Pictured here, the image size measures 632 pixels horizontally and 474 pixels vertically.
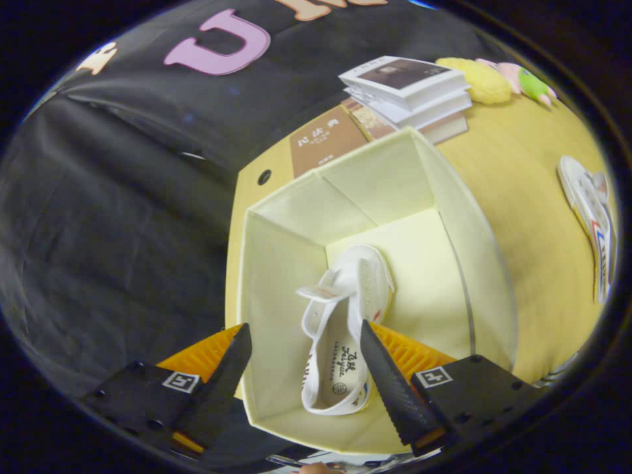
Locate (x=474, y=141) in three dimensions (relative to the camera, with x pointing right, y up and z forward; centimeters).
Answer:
(26.7, 18.7, 25.4)

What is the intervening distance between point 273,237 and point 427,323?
217 millimetres

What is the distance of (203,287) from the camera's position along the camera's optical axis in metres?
0.649

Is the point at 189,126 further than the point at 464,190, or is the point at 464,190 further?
the point at 189,126

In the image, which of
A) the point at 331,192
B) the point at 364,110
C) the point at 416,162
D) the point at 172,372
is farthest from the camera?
the point at 364,110

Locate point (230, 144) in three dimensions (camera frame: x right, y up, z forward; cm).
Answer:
(-33.4, 42.6, 73.9)

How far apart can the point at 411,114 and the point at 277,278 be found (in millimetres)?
331

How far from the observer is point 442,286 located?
0.712 ft

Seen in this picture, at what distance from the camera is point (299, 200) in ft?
0.751

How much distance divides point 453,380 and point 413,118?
361 mm

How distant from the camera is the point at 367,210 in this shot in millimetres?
252

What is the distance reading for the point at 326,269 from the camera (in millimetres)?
306

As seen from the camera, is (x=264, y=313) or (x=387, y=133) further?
(x=387, y=133)

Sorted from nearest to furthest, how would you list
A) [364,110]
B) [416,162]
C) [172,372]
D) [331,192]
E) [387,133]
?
[172,372] < [416,162] < [331,192] < [387,133] < [364,110]

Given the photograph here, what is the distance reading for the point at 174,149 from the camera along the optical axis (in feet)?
2.230

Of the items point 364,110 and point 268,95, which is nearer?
point 364,110

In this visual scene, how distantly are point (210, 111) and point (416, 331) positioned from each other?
900 millimetres

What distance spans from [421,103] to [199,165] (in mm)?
835

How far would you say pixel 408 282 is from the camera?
0.792 ft

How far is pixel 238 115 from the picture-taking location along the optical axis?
2.063 feet

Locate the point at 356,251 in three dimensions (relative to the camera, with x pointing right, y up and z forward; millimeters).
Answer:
(52, -22, 275)

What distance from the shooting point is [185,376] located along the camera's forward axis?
2.31 inches

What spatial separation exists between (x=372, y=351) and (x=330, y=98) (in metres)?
0.815
